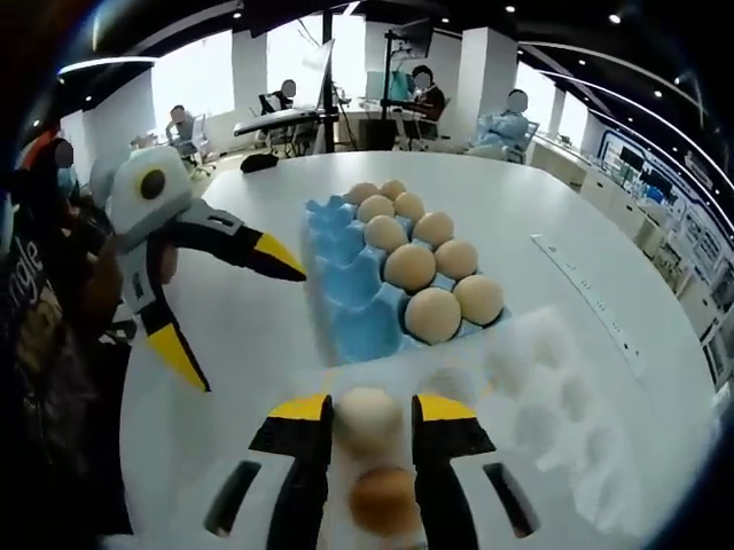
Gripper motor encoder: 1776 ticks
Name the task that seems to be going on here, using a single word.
Sorting
At what distance from the camera does the spot at pixel (462, 267) appear?
20.3 cm
In this image, is the blue egg tray at pixel (351, 304) over 45 cm away from the camera?
no
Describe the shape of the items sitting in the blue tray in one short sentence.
They are rounded ovals.
Which lies at the greater depth: the pale egg at pixel (369, 416) or the spot at pixel (202, 154)?
the spot at pixel (202, 154)
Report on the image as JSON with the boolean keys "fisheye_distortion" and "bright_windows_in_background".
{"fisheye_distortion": true, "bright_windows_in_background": true}
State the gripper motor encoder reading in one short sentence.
The gripper motor encoder reads 1776 ticks.
